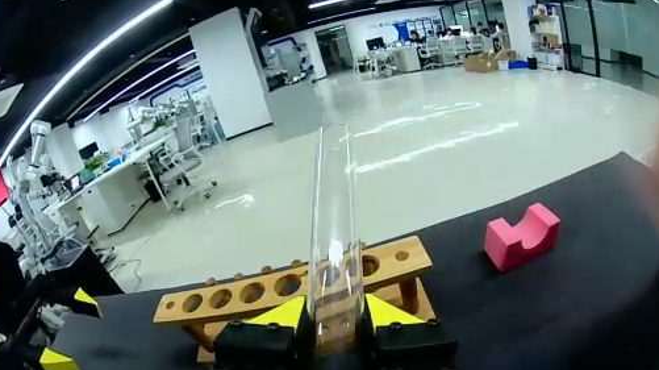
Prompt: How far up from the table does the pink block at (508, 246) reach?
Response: Its top is 3.8 centimetres up.

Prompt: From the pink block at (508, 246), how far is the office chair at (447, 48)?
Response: They're about 674.2 centimetres apart.

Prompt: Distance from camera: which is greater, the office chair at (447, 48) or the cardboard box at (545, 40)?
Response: The office chair is deeper.

